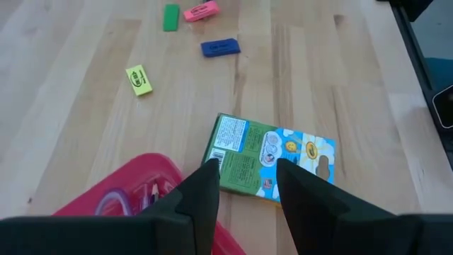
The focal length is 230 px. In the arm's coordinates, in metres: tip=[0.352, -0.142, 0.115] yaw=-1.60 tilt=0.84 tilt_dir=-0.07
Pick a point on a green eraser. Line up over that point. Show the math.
Green eraser: at (168, 22)
Where the gripper would land: (233, 210)
Offset right in the image ≈ -0.091 m
Offset up in the image ≈ 0.251 m
Image right, in the arm's axes = (cos(yaw), sin(yaw)) = (cos(-1.60), sin(-1.60)) = (-0.029, -1.000)
Image up, in the arm's axes = (-sin(yaw), cos(yaw)) = (1.000, -0.029)
Move = offset right × image right + offset up × image up = -0.091 × (-0.029, -1.000) + 0.251 × (1.000, -0.029) = (0.254, 0.084) m
Target = tip + move = (0.352, -0.142) + (0.254, 0.084) = (0.606, -0.058) m
Distance to move = √(0.254² + 0.084²) = 0.268 m
Lined up before the move (within 0.02 m)? 0.268 ≥ 0.02, so no
